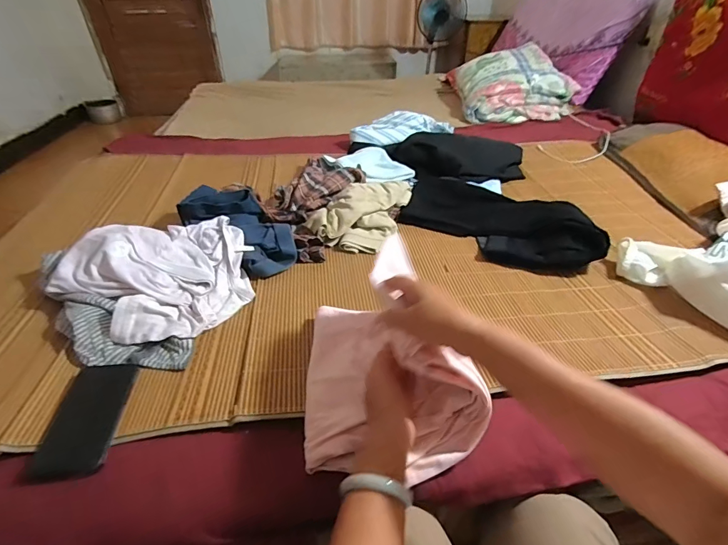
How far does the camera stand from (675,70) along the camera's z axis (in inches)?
51.93

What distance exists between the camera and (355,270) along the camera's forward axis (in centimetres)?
80.5

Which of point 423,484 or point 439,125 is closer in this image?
point 423,484

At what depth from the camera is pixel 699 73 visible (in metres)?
1.238

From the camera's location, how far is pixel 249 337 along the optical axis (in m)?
0.630

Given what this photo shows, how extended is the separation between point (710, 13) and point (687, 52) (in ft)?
0.359

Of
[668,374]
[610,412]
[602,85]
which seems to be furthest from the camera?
[602,85]

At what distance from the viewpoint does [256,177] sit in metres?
1.140

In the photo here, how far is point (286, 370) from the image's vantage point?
1.908 ft

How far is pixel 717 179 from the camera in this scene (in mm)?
948

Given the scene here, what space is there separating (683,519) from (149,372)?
62.7 cm

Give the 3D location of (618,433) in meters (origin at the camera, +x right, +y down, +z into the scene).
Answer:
(0.211, 0.134, 0.320)

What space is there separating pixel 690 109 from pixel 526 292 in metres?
1.111

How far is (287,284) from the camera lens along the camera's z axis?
749mm

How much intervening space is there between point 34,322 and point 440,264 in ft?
2.409

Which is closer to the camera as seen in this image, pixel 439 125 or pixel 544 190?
pixel 544 190

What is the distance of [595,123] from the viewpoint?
59.44 inches

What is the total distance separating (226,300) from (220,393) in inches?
7.78

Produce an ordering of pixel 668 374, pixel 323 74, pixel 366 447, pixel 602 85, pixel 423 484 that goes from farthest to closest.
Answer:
pixel 323 74, pixel 602 85, pixel 668 374, pixel 423 484, pixel 366 447

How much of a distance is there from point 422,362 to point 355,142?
0.955 meters

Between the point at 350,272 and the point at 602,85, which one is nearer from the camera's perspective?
the point at 350,272

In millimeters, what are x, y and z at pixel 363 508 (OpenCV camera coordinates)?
(0, 226, 368)

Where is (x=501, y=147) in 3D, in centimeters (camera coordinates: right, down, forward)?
(43.3, -39.5, 121.4)
